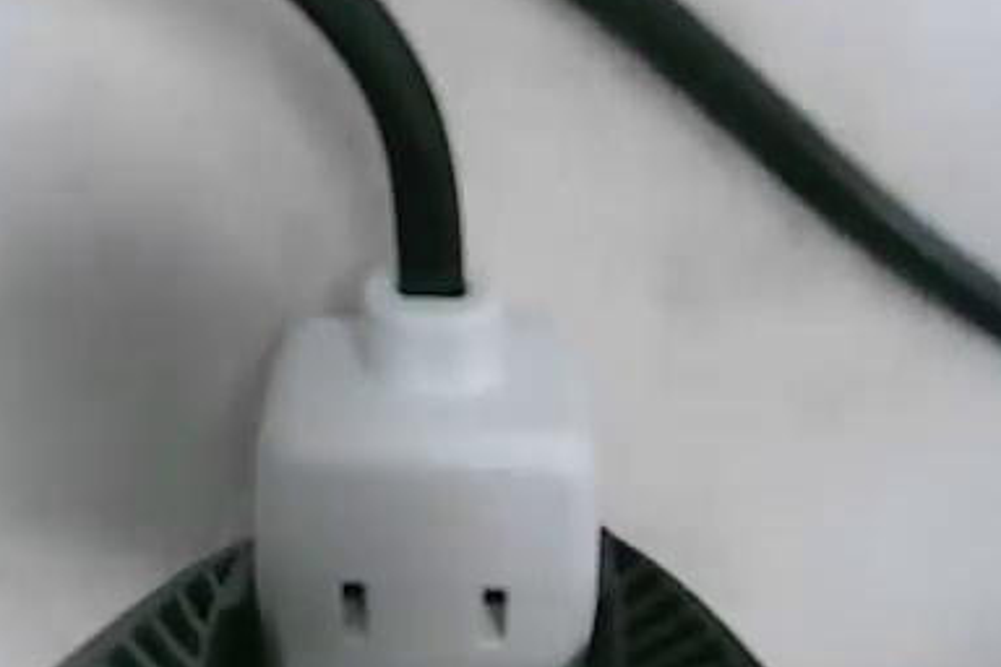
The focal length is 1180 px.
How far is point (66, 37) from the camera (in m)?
0.085
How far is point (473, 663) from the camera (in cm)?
10.6
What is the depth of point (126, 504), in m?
0.120
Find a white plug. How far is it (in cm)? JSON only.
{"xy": [428, 517], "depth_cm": 9.9}
